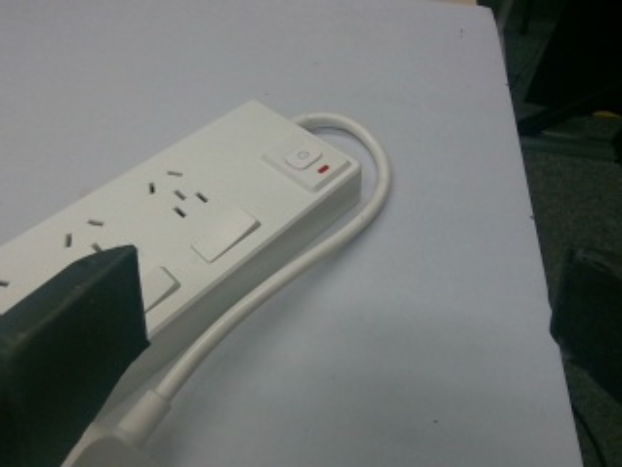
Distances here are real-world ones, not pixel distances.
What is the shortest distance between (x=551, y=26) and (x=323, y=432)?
1.87 meters

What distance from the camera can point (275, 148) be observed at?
22.1 centimetres

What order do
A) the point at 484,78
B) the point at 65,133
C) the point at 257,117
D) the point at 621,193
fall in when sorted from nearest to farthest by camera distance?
the point at 257,117 → the point at 65,133 → the point at 484,78 → the point at 621,193

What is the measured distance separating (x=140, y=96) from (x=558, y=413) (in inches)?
11.99

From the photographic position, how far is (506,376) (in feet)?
0.56

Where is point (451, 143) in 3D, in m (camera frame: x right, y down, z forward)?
(0.087, -0.056, 0.261)

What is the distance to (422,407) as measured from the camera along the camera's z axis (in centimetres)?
16.5

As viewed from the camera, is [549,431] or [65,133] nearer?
[549,431]

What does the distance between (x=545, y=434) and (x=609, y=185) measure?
4.013 feet

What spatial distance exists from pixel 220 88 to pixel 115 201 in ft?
0.45

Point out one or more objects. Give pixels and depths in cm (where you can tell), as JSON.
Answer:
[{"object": "cable", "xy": [284, 271]}, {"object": "power strip", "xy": [187, 234], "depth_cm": 18.9}]

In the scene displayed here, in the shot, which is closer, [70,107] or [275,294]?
[275,294]

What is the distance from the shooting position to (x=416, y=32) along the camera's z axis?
0.35 metres

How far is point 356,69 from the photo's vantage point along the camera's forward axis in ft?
1.03

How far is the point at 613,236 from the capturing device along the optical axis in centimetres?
103.1

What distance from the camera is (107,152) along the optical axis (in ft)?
0.86

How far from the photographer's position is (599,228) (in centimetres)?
104.5

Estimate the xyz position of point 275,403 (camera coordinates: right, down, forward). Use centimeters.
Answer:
(-1.4, 6.7, 16.7)
